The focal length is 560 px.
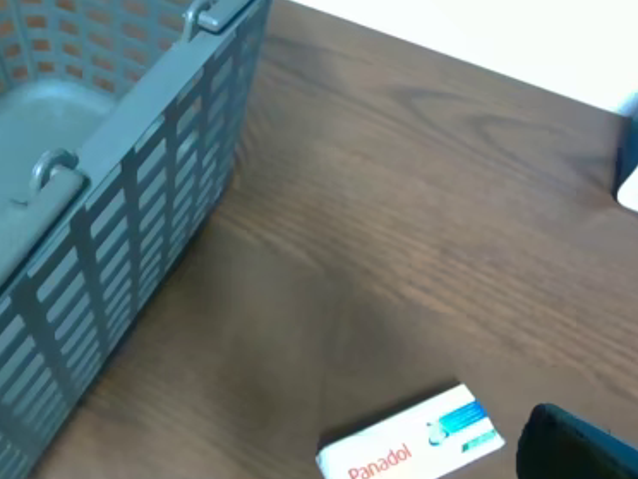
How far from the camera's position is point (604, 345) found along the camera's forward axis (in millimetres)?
509

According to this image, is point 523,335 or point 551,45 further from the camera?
point 551,45

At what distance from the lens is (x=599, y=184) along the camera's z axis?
0.616 meters

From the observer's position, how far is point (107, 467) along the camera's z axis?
0.377 m

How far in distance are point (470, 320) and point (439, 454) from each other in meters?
0.132

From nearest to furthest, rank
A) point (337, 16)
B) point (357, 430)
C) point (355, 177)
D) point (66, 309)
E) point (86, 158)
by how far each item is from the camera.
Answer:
point (86, 158) → point (66, 309) → point (357, 430) → point (355, 177) → point (337, 16)

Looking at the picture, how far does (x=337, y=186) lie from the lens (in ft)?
1.812

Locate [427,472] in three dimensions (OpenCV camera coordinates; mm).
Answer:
(75, 163, 401)

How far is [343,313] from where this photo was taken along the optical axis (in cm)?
47.9

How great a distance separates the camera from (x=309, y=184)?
547 mm

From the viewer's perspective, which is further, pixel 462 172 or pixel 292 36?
pixel 292 36

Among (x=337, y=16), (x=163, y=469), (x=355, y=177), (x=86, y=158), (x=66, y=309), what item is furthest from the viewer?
(x=337, y=16)

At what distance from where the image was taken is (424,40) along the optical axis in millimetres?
695

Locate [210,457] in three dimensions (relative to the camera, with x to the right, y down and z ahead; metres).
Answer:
(-0.079, 0.157, 0.395)

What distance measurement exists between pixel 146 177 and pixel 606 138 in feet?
1.872

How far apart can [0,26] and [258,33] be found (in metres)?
0.277

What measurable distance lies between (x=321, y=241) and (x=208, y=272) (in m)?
0.108

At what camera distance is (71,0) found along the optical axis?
1.409 ft

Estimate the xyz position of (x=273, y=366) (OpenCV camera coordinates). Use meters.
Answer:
(-0.037, 0.101, 0.441)

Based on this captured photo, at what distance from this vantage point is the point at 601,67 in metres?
0.652

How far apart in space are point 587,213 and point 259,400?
1.255 ft

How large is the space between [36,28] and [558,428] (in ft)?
1.683

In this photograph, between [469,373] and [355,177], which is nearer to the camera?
[469,373]
